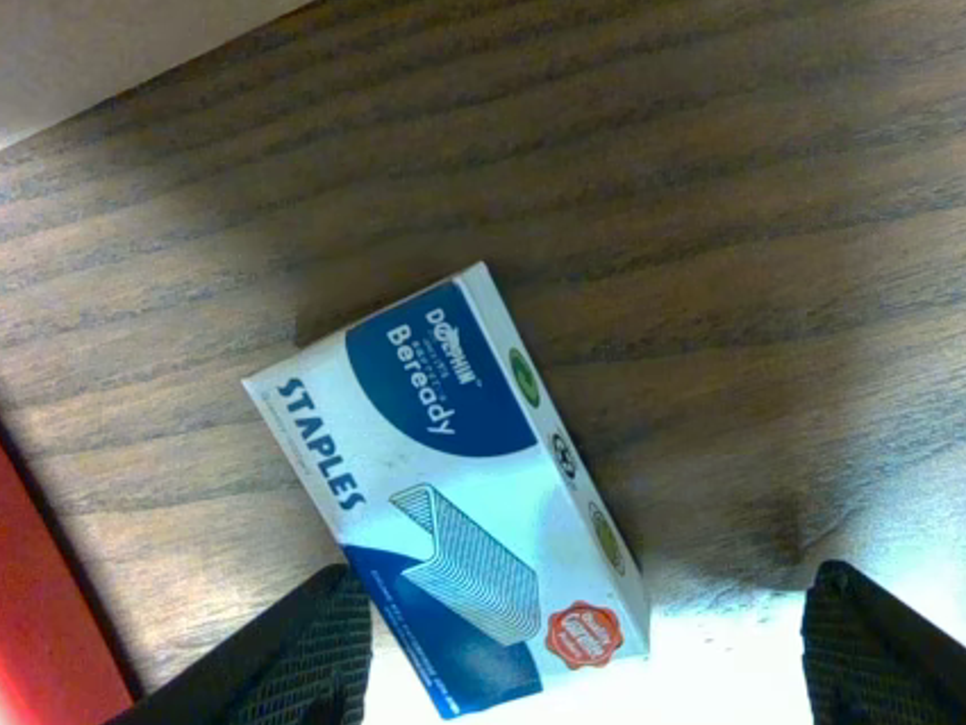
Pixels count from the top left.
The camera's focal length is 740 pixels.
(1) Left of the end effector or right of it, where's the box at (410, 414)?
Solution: left
